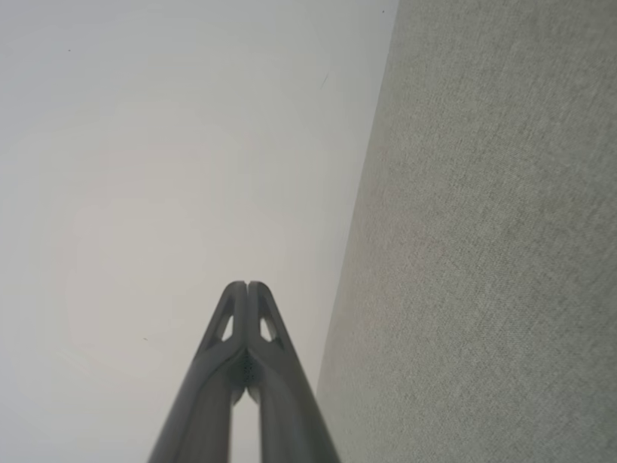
In the actual world, pixel <471, 58> is how far from pixel <378, 278>? Report lengths in cm. Digits only. 18.0
pixel <319, 175> or pixel <152, 68> nearer to camera pixel <152, 68>
Could you figure out which of pixel <145, 231> and pixel <378, 278> is farther away? pixel <145, 231>
how far pixel <152, 68> from pixel <591, 116>
Report lengths in cm. Digits only. 45.6
Is pixel <471, 58> nearer the camera than pixel <591, 116> is? no
So how far away from us is pixel <474, 434> in this picture? Report lengths in cm. Digits only. 20.7
Using depth, how far is pixel <145, 231> from pixel <319, 175>? Report lengths in cm. Digits only. 27.2
